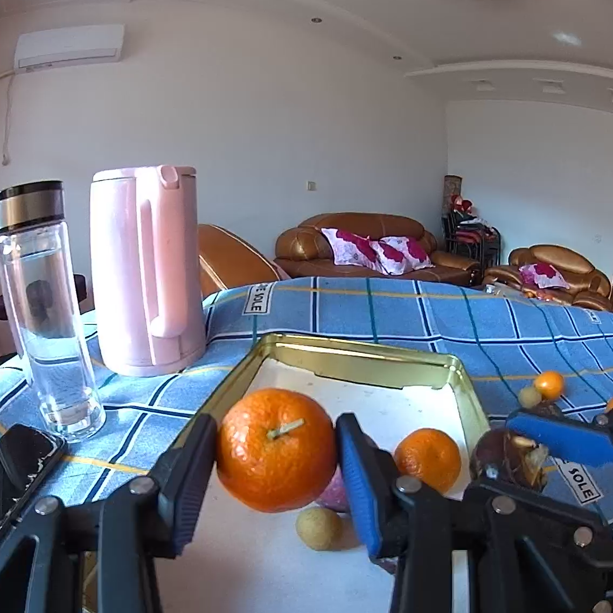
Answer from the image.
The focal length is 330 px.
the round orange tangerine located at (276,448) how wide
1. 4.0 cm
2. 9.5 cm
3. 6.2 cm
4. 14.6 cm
1

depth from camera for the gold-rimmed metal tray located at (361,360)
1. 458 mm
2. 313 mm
2

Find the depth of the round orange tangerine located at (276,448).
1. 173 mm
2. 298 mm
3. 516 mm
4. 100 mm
4

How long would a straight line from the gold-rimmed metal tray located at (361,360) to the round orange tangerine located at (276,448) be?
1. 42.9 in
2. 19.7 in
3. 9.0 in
3

